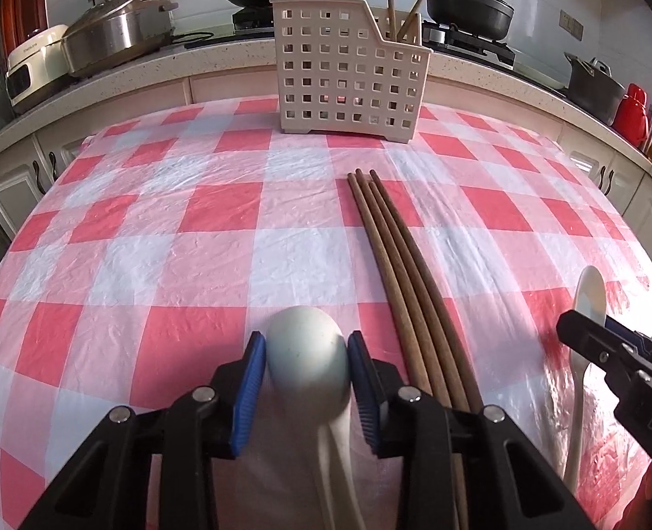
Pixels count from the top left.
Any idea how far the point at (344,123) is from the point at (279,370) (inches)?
9.8

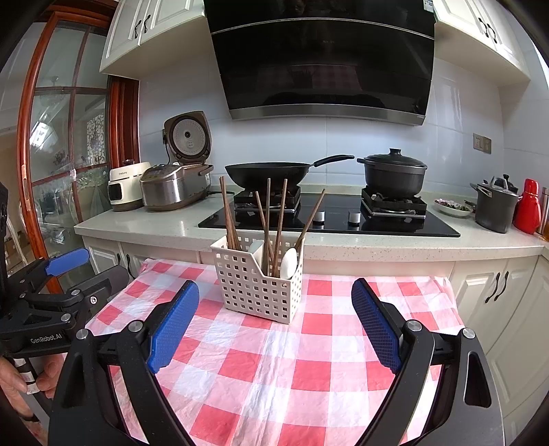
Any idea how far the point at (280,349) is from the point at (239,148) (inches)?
37.6

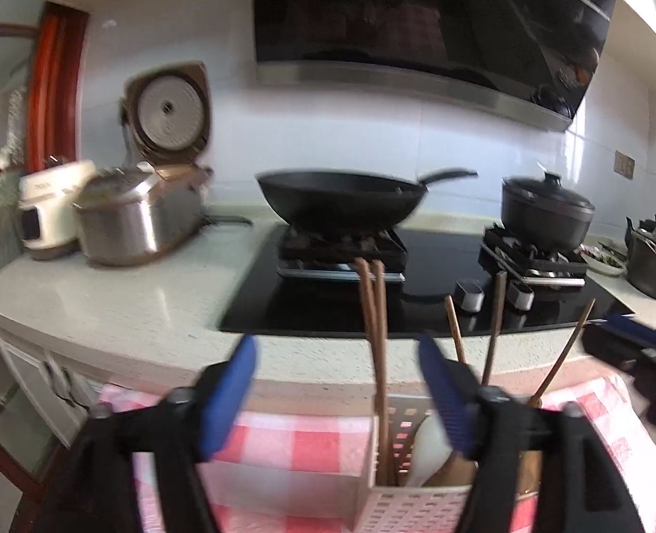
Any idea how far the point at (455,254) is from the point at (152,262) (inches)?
25.5

